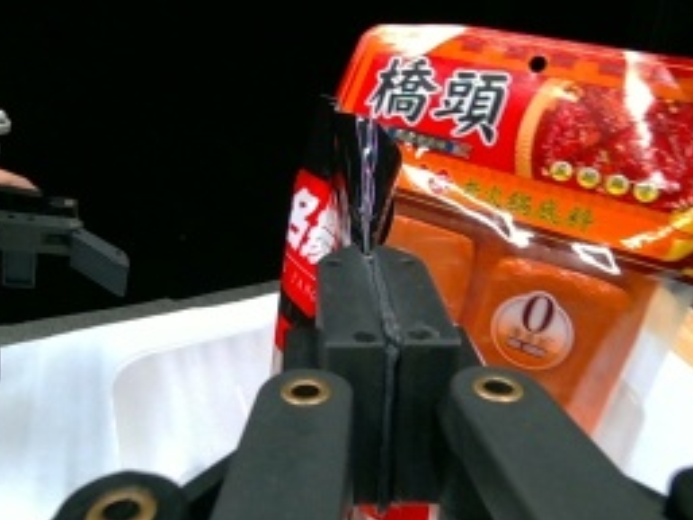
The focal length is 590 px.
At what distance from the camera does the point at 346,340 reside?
0.079 m

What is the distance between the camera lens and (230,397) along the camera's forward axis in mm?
335

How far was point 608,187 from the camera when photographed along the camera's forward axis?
0.838 feet

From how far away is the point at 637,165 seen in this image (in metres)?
0.251

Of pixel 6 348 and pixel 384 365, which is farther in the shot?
pixel 6 348

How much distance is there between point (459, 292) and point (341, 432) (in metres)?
0.226

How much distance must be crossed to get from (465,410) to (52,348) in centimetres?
44.9

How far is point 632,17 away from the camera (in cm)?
128.5

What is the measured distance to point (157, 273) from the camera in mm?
1272

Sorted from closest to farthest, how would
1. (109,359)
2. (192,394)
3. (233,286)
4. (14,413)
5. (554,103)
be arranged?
(554,103)
(192,394)
(14,413)
(109,359)
(233,286)

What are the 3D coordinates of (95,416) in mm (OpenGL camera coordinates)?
(-169, -105, -386)

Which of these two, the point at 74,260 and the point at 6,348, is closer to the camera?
the point at 74,260

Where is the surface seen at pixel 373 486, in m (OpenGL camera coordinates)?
(0.004, -0.032, -0.083)

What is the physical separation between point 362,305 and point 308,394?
2.2 cm

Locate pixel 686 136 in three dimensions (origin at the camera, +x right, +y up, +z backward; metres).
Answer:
(0.138, 0.051, -0.244)

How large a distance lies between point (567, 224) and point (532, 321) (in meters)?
0.046

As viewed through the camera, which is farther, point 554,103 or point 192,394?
point 192,394

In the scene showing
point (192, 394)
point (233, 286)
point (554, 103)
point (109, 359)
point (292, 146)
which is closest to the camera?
point (554, 103)

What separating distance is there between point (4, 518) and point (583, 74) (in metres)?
0.380

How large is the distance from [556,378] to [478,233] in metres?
0.076

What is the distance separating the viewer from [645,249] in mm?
252

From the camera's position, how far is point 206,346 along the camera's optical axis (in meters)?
0.314

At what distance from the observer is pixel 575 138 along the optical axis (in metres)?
0.258
